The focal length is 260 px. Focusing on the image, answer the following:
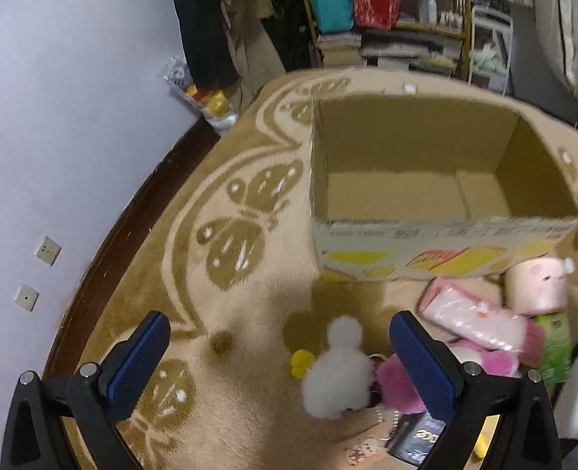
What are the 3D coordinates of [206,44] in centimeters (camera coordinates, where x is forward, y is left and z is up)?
(78.0, 31.4, 74.8)

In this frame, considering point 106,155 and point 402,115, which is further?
point 106,155

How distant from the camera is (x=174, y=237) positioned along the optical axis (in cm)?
33.3

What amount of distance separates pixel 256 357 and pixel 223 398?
51 millimetres

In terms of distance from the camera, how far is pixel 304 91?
19.19 inches

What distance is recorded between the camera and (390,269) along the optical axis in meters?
0.208

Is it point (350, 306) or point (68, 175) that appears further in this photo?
point (68, 175)

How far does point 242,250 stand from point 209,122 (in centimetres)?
106.6

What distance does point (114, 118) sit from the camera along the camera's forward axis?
0.788 metres

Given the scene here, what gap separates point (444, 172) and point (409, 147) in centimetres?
6.7

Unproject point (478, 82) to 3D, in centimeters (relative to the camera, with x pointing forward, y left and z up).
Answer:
(84.9, -93.5, 74.2)

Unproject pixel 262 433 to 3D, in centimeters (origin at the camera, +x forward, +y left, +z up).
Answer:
(17.6, 2.2, -17.1)

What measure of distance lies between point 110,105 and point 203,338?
1.002m

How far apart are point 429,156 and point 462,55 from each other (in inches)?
40.15

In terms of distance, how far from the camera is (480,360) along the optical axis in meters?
0.138

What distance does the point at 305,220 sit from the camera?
29.0 cm

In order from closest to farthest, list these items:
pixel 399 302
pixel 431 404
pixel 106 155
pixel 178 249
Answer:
pixel 431 404
pixel 399 302
pixel 178 249
pixel 106 155

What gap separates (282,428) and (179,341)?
145mm

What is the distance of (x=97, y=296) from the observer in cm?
84.9

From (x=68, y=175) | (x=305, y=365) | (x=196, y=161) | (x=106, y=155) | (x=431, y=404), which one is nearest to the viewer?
(x=431, y=404)

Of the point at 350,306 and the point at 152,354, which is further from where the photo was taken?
the point at 350,306

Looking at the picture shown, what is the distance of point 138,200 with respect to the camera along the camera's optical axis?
1002 mm

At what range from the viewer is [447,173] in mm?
280
